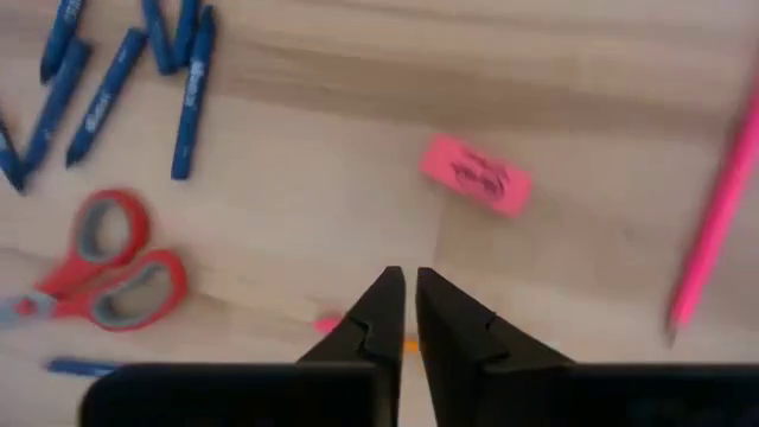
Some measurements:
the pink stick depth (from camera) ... 16.5 centimetres
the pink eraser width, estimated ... 1.9 centimetres
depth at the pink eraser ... 17.9 centimetres
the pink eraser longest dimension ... 5.1 centimetres
